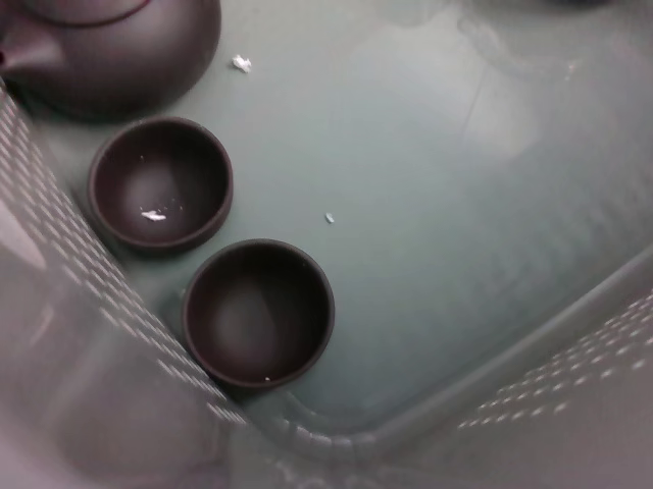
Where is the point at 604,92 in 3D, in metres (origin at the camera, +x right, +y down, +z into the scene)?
(0.115, -0.063, 0.253)

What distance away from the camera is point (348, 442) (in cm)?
20.8

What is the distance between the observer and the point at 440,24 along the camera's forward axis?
260mm

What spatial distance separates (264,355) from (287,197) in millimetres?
61

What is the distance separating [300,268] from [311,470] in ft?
0.216

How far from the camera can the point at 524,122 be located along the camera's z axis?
9.74 inches

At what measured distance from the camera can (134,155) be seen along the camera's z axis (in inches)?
8.80

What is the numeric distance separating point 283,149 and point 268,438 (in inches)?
4.22

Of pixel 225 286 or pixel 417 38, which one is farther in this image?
pixel 417 38

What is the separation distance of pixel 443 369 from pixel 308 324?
0.163 ft

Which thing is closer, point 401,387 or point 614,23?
point 401,387

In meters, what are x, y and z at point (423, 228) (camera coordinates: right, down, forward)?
(0.039, -0.007, 0.232)

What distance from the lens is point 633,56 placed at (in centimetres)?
25.9

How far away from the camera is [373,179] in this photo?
238mm

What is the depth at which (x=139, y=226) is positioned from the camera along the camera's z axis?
0.737ft

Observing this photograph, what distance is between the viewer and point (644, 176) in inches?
9.53

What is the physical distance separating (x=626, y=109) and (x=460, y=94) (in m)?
0.067

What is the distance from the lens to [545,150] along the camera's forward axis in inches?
9.61

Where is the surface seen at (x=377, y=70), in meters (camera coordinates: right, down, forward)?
(0.023, -0.072, 0.252)

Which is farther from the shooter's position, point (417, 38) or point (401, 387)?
point (417, 38)

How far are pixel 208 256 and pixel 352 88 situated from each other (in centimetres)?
8.9
